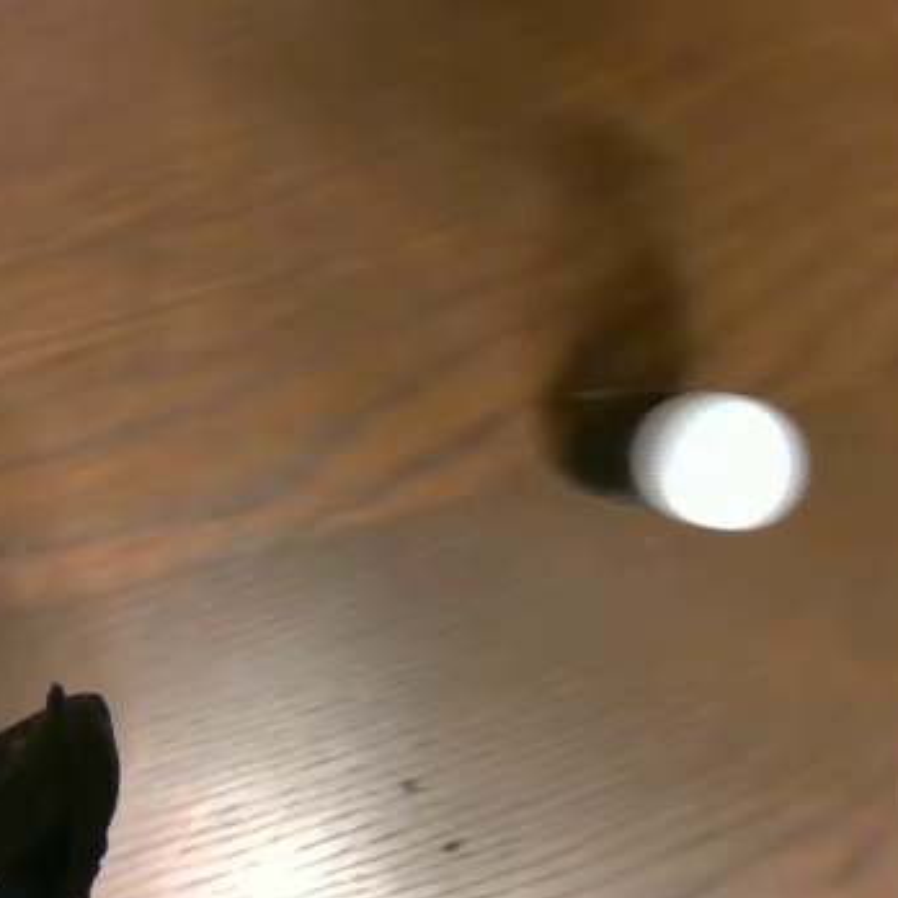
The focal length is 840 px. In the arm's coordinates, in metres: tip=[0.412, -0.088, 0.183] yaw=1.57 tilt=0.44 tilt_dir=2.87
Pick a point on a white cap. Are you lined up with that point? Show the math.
White cap: at (718, 452)
Going straight down, the gripper lands at: (445, 562)
Error right in the picture ≈ 0.054 m
Error up in the picture ≈ 0.037 m
Picture right, in the arm's axes = (cos(yaw), sin(yaw)) = (cos(1.57), sin(1.57)) = (0.001, 1.000)
Picture up, in the arm's axes = (-sin(yaw), cos(yaw)) = (-1.000, 0.001)
Move = error right × picture right + error up × picture up = 0.054 × (0.001, 1.000) + 0.037 × (-1.000, 0.001) = (-0.037, 0.054) m
Goal = tip + move = (0.412, -0.088) + (-0.037, 0.054) = (0.375, -0.034) m
Distance to move = √((-0.037)² + 0.054²) = 0.065 m
Lined up (within 0.02 m)? 0.065 ≥ 0.02, so no
